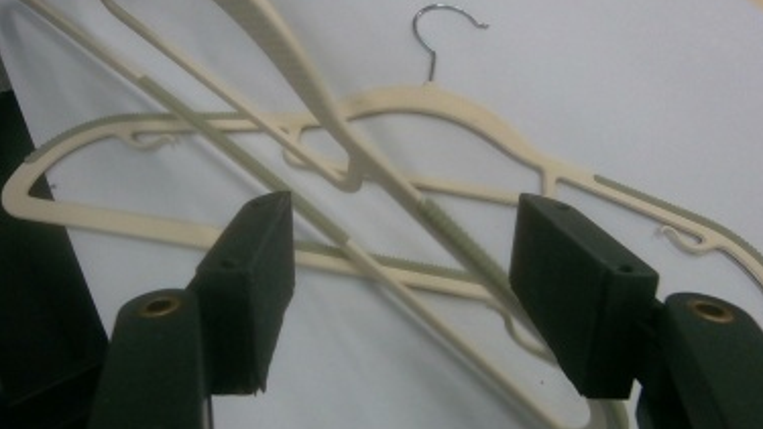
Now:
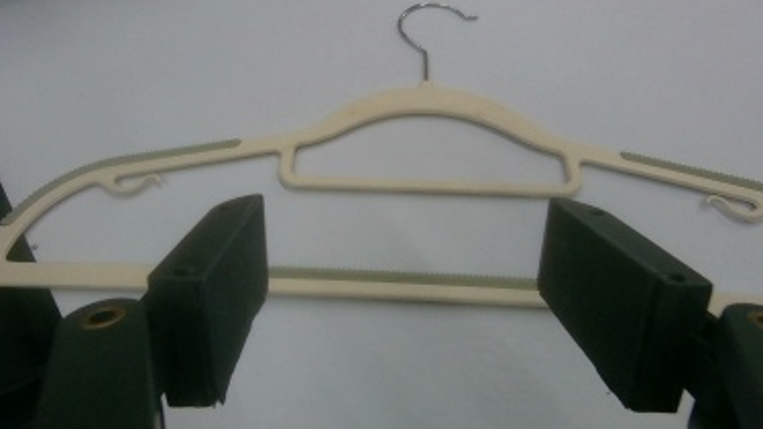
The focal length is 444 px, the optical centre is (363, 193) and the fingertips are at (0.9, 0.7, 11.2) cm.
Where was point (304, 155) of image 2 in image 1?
[308, 136]
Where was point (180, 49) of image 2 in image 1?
[204, 16]
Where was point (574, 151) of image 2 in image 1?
[553, 168]
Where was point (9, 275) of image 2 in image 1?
[29, 209]
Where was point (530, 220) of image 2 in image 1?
[502, 224]
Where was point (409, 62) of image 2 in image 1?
[418, 61]
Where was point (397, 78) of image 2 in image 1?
[404, 75]
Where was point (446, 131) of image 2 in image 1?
[441, 132]
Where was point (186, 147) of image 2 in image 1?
[201, 112]
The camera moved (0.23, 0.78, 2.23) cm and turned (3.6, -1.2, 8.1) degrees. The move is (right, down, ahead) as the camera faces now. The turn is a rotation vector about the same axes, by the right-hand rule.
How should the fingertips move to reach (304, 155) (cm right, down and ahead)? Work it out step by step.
Same point in image 1: (308, 136)
Lens distortion: small
With the camera's turn undone = (308, 136) rotated by (-3.6, 1.2, -8.1) degrees = (312, 172)
Shift in y = 172 - 155 = 17 px
Pixels from centre = 172 - 193 = -21 px
Depth = (focal length * move down - pixels from centre * move ahead) / shift = (444 * 0.78 - (-21) * 2.23) / 17 = (346.32 - (-46.83)) / 17 = 393.15 / 17 = 23.1 cm
Right of the camera = (x - centre x) * depth / focal length = (304 - 363) * 23.1 / 444 = -3.1 cm
Down from the camera = (y - centre y) * depth / focal length = (155 - 193) * 23.1 / 444 = -2.0 cm
Offset = (right, down, depth) - fingertips = (-3.1, -2.0, 23.1) - (0.9, 0.7, 11.2) = (-4.0, -2.7, 11.9) cm
Would the fingertips close on that exact spot? no
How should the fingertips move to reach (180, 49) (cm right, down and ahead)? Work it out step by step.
Same point in image 1: (204, 16)
Lens distortion: small
With the camera's turn undone = (204, 16) rotated by (-3.6, 1.2, -8.1) degrees = (197, 71)
Shift in y = 71 - 49 = 22 px
Pixels from centre = 71 - 193 = -122 px
Depth = (focal length * move down - pixels from centre * move ahead) / shift = (444 * 0.78 - (-122) * 2.23) / 22 = (346.32 - (-272.06)) / 22 = 618.38 / 22 = 28.1 cm
Right of the camera = (x - centre x) * depth / focal length = (180 - 363) * 28.1 / 444 = -11.6 cm
Down from the camera = (y - centre y) * depth / focal length = (49 - 193) * 28.1 / 444 = -9.1 cm
Offset = (right, down, depth) - fingertips = (-11.6, -9.1, 28.1) - (0.9, 0.7, 11.2) = (-12.5, -9.8, 16.9) cm
Would the fingertips close on that exact spot? no
